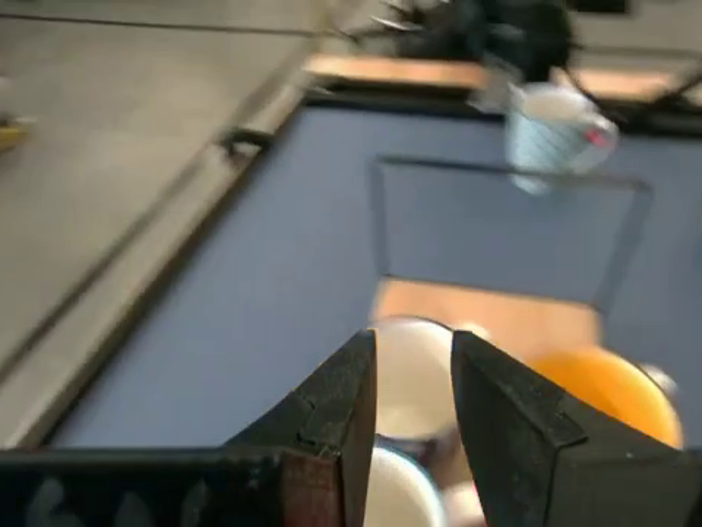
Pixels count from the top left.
The distance from the white mug at x=404, y=359 to the spot at pixel x=73, y=76 is 3.726 m.
The spot at pixel x=563, y=229 lies at a distance from the spot at pixel x=101, y=193 of about 2.248 m.
As far as I can tell, the white mug at x=404, y=359 is 0.296 m from the camera.
Measured in 3D, the distance from the spot at pixel x=395, y=157 to the spot at pixel x=544, y=321 is 0.350 m.
